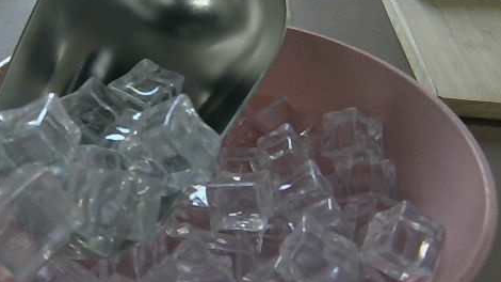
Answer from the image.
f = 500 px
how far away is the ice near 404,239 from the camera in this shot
I'd estimate 189 mm.

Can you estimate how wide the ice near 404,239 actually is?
29 mm wide.

